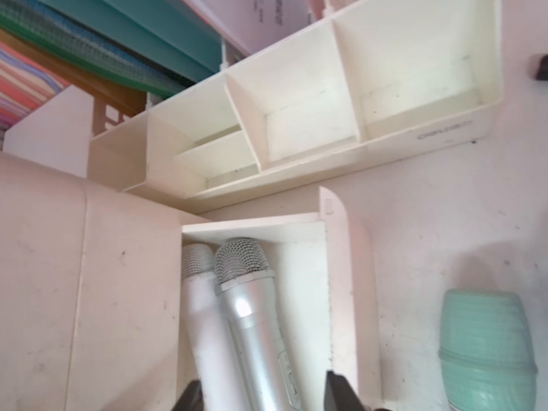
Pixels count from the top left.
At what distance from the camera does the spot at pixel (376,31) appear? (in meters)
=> 0.206 m
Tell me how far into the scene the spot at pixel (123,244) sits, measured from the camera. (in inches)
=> 7.3 in
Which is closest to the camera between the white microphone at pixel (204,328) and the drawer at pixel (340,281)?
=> The drawer
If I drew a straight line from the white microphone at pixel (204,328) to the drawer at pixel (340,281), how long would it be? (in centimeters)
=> 12.2 cm
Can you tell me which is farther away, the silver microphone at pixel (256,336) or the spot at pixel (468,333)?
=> The silver microphone at pixel (256,336)
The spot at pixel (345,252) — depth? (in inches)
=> 6.8 in
